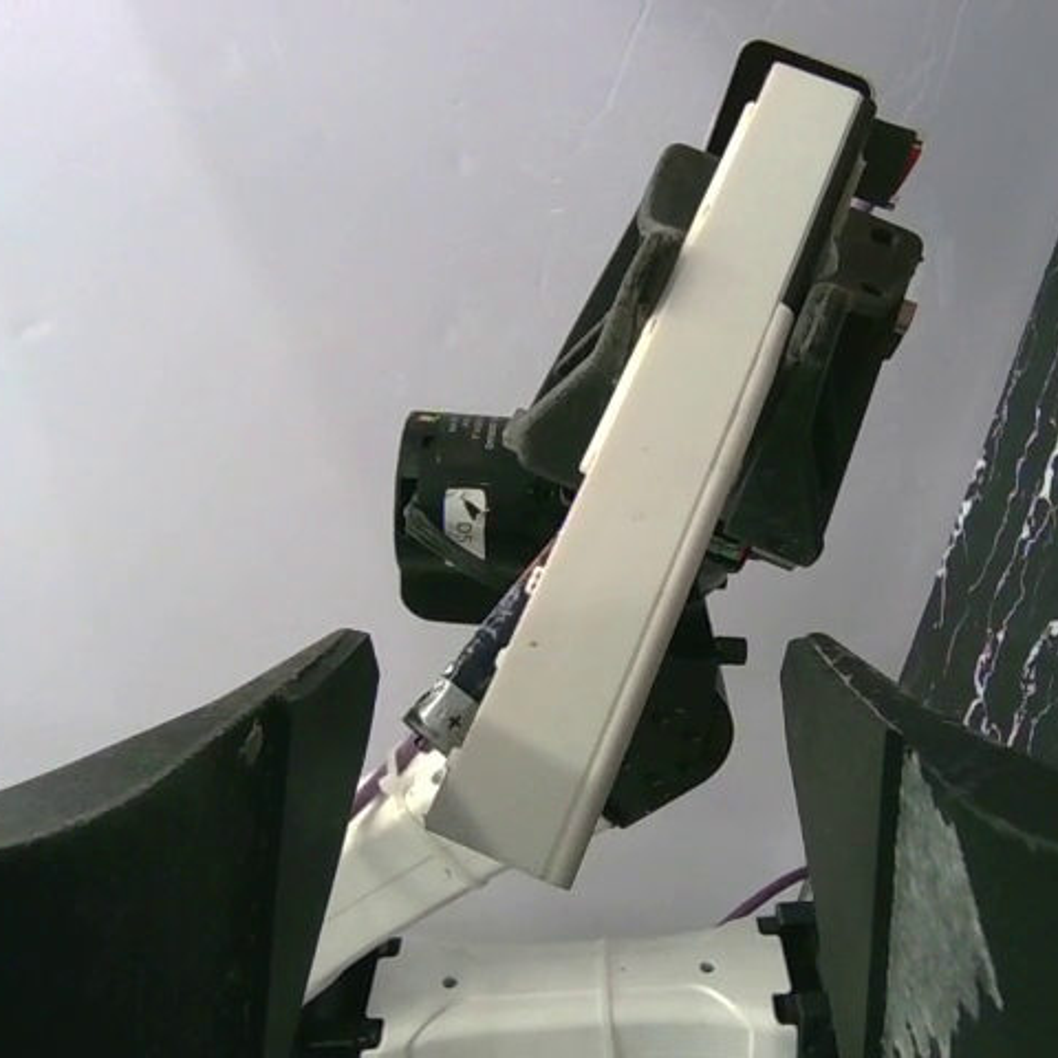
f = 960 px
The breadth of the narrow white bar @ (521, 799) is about 2 cm.
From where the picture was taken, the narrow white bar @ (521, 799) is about 13 cm away.
